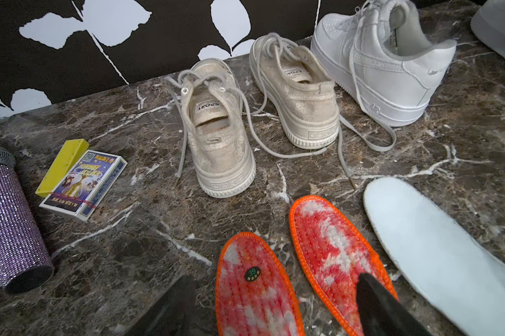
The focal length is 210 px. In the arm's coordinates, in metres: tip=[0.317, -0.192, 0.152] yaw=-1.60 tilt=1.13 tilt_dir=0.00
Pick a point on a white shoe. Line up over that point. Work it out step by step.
White shoe: at (390, 74)
Where the gripper would land: (278, 309)
Error right in the image ≈ 0.155 m
Error up in the image ≈ 0.241 m
Image right, in the arm's axes = (cos(yaw), sin(yaw)) = (cos(-1.60), sin(-1.60)) = (-0.029, -1.000)
Image up, in the arm's axes = (-sin(yaw), cos(yaw)) = (1.000, -0.029)
Move = error right × image right + error up × image up = 0.155 × (-0.029, -1.000) + 0.241 × (1.000, -0.029) = (0.237, -0.162) m
Target = tip + move = (0.317, -0.192) + (0.237, -0.162) = (0.554, -0.354) m
Distance to move = √(0.237² + (-0.162)²) = 0.287 m
Lined up already (within 0.02 m)? 0.287 ≥ 0.02, so no
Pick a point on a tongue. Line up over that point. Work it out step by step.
Tongue: at (209, 109)
Where the gripper would land: (278, 309)
Error right in the image ≈ -0.090 m
Error up in the image ≈ 0.214 m
Image right, in the arm's axes = (cos(yaw), sin(yaw)) = (cos(-1.60), sin(-1.60)) = (-0.029, -1.000)
Image up, in the arm's axes = (-sin(yaw), cos(yaw)) = (1.000, -0.029)
Move = error right × image right + error up × image up = -0.090 × (-0.029, -1.000) + 0.214 × (1.000, -0.029) = (0.217, 0.084) m
Target = tip + move = (0.317, -0.192) + (0.217, 0.084) = (0.534, -0.108) m
Distance to move = √(0.217² + 0.084²) = 0.233 m
Lined up already (within 0.02 m)? 0.233 ≥ 0.02, so no
